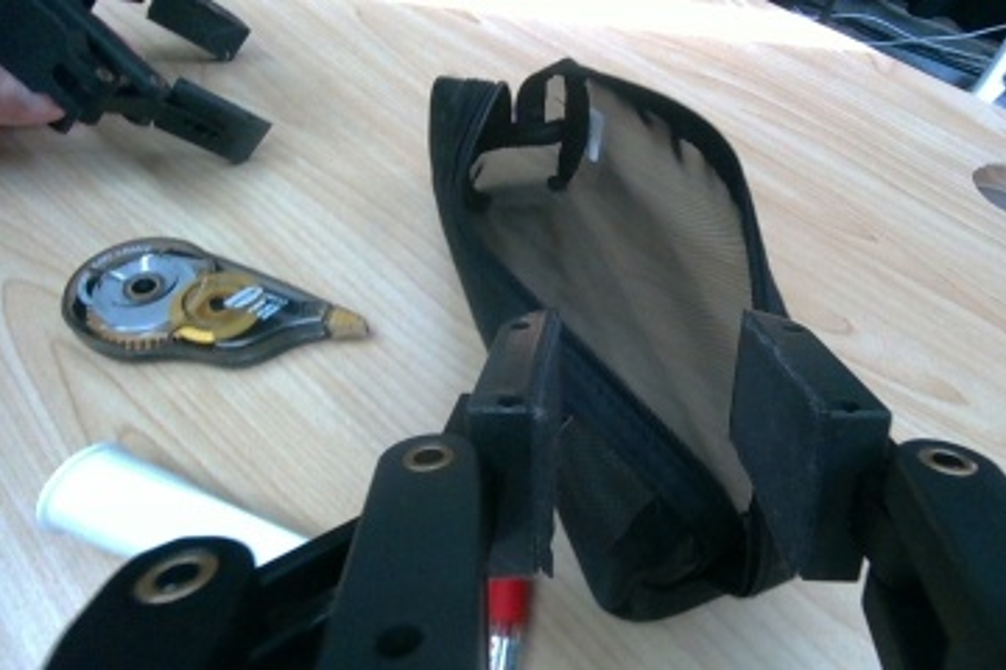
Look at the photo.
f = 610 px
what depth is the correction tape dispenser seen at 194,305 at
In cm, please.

Approximately 21.3 cm.

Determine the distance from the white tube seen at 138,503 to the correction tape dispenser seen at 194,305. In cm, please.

My estimate is 7.8 cm.

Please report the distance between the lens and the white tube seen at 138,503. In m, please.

Looks like 0.162 m.

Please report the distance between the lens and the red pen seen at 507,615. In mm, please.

Somewhere near 167 mm.

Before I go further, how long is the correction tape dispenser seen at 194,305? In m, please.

Somewhere around 0.095 m.

